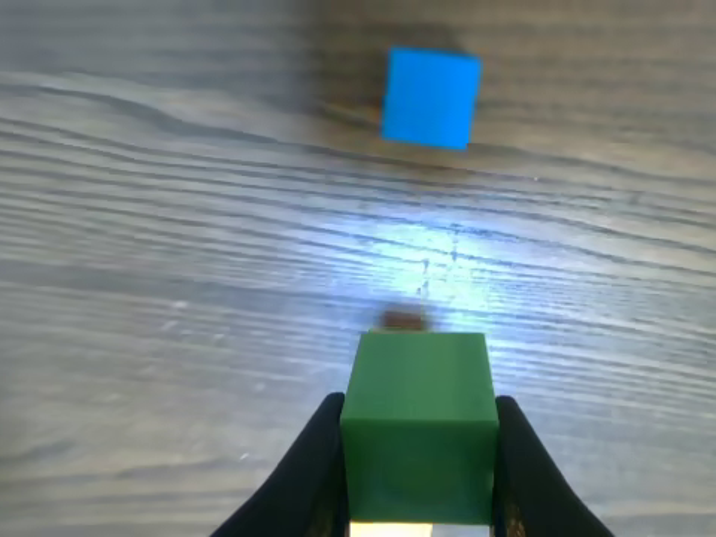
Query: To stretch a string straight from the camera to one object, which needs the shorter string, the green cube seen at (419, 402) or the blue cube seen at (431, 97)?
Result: the green cube
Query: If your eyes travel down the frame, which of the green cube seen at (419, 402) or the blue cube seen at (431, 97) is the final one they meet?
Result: the green cube
